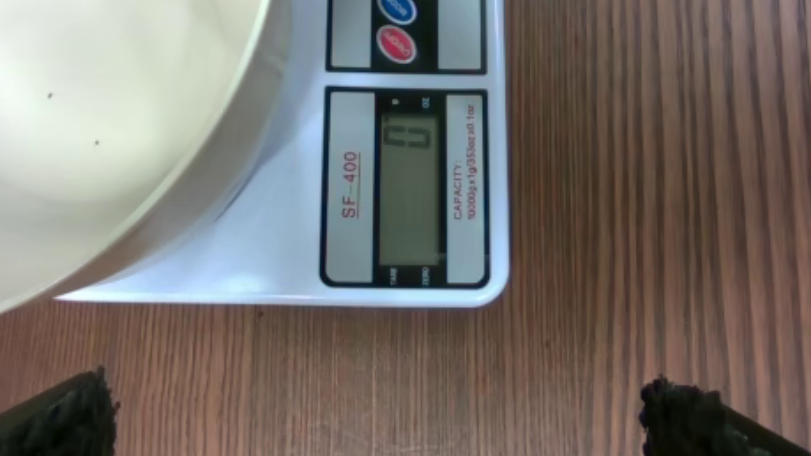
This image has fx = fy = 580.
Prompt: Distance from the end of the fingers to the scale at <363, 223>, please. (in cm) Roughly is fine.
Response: I'd put it at 10cm.

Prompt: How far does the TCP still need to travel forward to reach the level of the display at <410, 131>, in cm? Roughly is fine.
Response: 12cm in the pointing direction.

